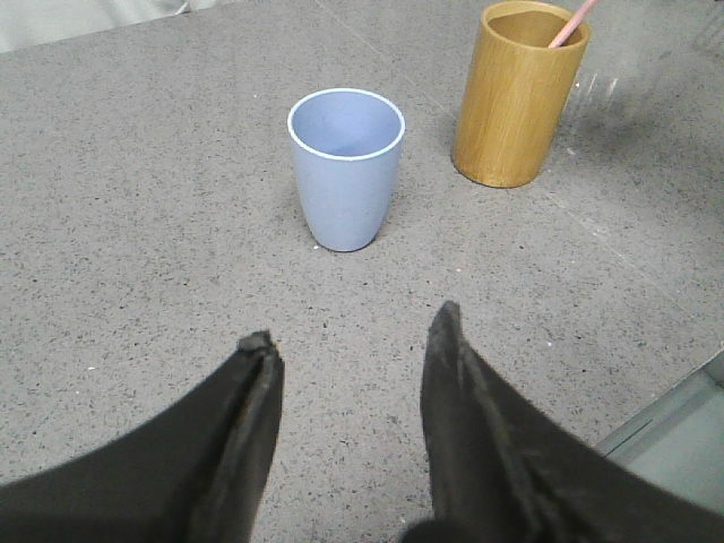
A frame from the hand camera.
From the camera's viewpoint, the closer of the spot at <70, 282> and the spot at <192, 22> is the spot at <70, 282>.
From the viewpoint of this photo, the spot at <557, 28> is 17.6 inches away.
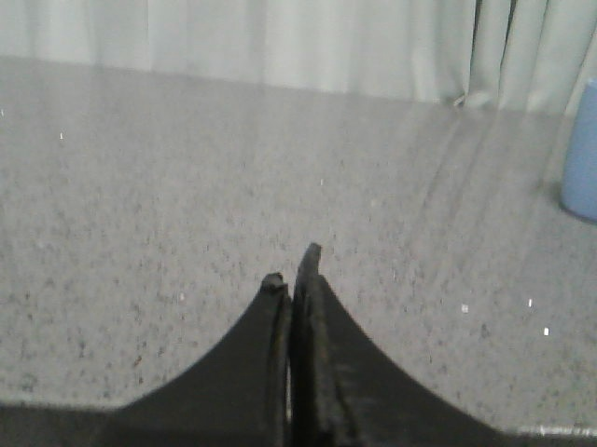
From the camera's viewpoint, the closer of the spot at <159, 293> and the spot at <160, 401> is the spot at <160, 401>.
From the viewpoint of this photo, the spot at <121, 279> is 10.0 inches away.
